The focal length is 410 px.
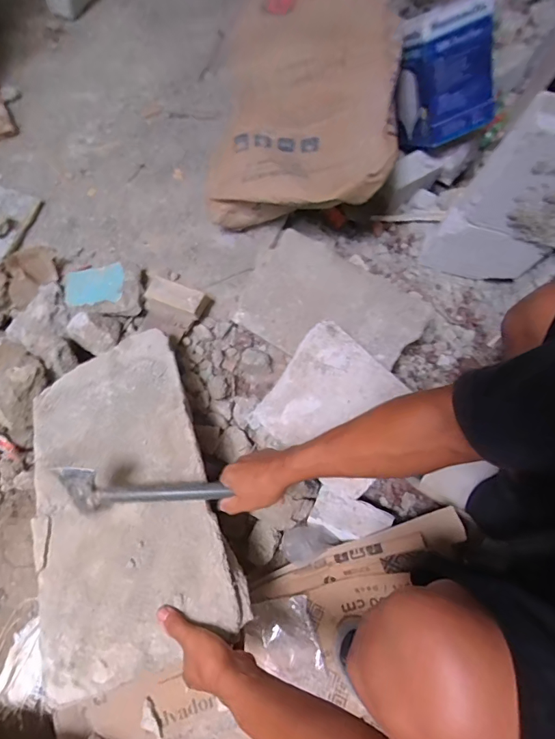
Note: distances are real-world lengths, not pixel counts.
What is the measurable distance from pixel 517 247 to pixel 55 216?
0.964 m

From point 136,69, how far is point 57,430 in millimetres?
1058

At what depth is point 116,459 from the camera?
611mm

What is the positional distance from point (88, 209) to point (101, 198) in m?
0.041

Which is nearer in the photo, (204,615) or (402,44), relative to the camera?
(204,615)

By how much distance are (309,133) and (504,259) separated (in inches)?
17.58

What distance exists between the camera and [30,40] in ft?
3.593

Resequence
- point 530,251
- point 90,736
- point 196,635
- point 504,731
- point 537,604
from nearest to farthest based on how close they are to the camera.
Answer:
1. point 504,731
2. point 537,604
3. point 196,635
4. point 90,736
5. point 530,251

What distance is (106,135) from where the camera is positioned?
1.001 meters

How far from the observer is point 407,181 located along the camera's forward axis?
3.123 feet

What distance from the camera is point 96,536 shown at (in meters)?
0.559

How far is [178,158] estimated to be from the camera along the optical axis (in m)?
1.002

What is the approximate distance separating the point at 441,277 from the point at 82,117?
963mm

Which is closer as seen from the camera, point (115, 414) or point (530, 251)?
point (115, 414)

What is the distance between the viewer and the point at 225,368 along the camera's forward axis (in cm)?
81.0

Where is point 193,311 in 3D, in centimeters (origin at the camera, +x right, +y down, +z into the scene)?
(-16.3, -11.0, 78.1)

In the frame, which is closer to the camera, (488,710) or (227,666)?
(488,710)

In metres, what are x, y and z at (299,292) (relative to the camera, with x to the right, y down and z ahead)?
(0.037, -0.137, 0.744)

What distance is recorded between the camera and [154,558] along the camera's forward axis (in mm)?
540

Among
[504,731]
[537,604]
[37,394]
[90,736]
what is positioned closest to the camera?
[504,731]

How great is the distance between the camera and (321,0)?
2.810 feet

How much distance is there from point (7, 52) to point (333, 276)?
110.4 cm

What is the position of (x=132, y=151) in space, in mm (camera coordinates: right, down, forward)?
(-354, -528, 986)
